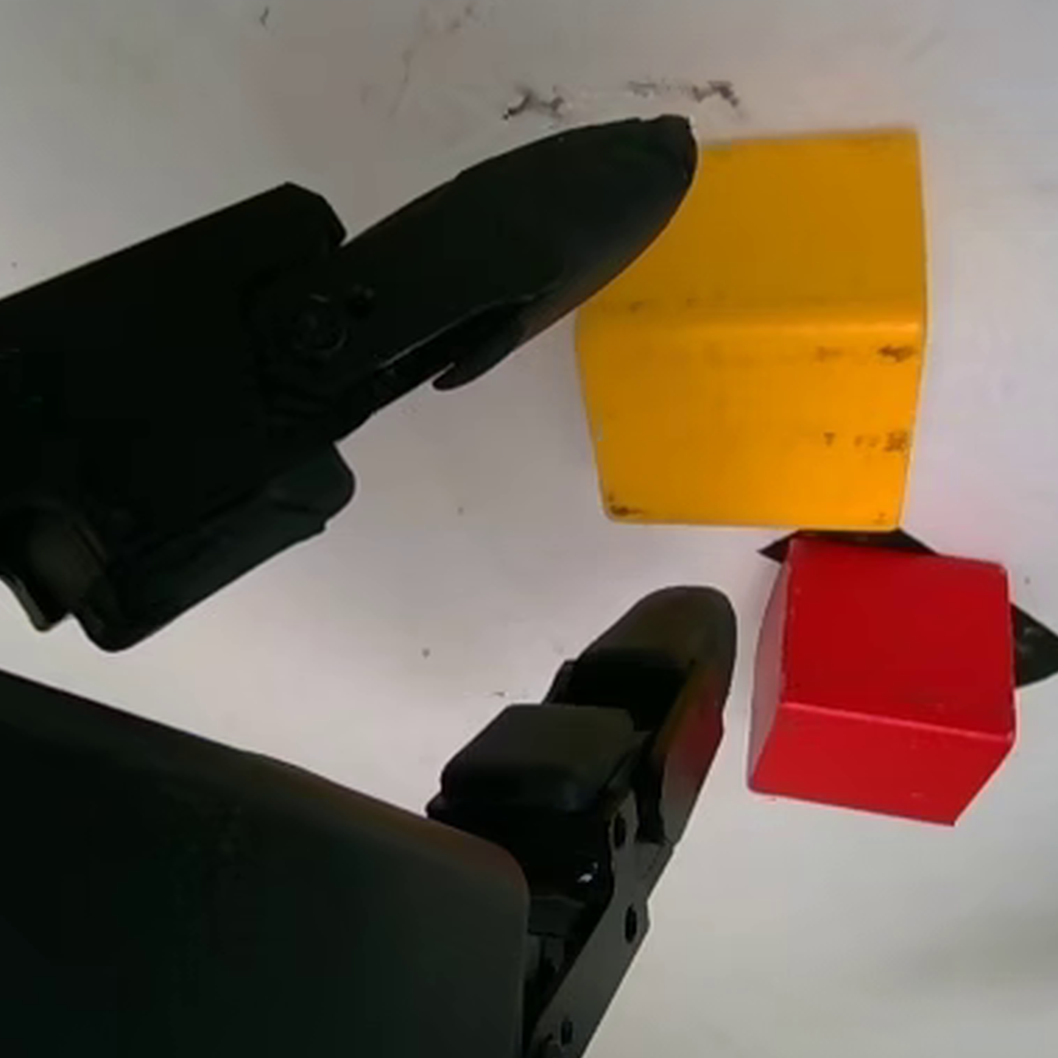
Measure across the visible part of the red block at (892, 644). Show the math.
Real size ~ 6.0 cm
Edges: (870, 807), (905, 553)
Size in pixels = sqrt((905 - 870)**2 + (807 - 553)**2) = 256 px
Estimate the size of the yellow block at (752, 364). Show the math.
Real size ~ 6.2 cm
Edges: (752, 143), (752, 526)
Size in pixels = 526 - 143 = 383 px
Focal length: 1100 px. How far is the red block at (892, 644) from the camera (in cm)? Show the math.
Distance from the camera = focal length * real size / size in pixels = 1100 * 6.0 / 256 = 25.8 cm
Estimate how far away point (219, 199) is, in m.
0.220
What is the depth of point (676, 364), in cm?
16.2
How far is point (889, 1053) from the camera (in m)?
0.585
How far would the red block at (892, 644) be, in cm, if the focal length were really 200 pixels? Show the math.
Distance from the camera = focal length * real size / size in pixels = 200 * 6.0 / 256 = 4.7 cm
